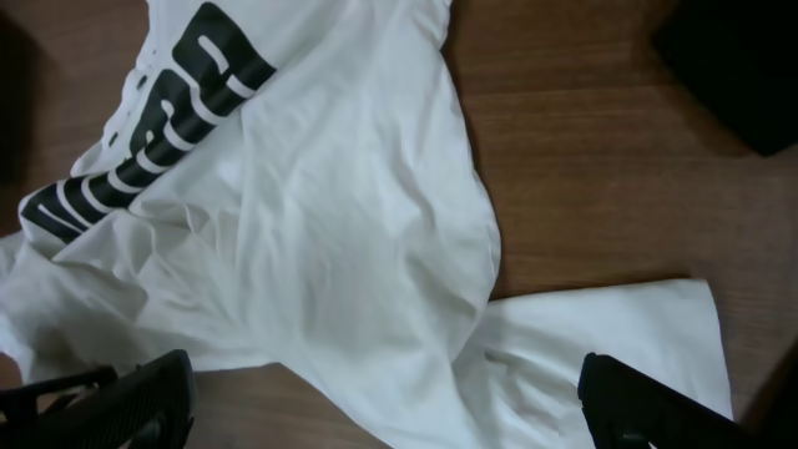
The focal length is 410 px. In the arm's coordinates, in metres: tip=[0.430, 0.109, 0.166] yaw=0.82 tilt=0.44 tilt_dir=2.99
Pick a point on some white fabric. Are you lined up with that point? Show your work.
White fabric: at (301, 255)
Where the gripper would land: (466, 259)
Gap right in the picture ≈ -0.120 m
Gap up in the picture ≈ -0.003 m
Picture right, in the arm's axes = (cos(yaw), sin(yaw)) = (cos(0.82), sin(0.82)) = (0.682, 0.731)
Picture up, in the arm's axes = (-sin(yaw), cos(yaw)) = (-0.731, 0.682)
Move = gap right * picture right + gap up * picture up = -0.120 * (0.682, 0.731) + (-0.003) * (-0.731, 0.682) = (-0.080, -0.090) m
Goal = tip + move = (0.430, 0.109) + (-0.080, -0.090) = (0.350, 0.019) m
Distance to move = sqrt((-0.080)^2 + (-0.090)^2) = 0.120 m
Lined up (within 0.02 m)? 0.120 >= 0.02, so no
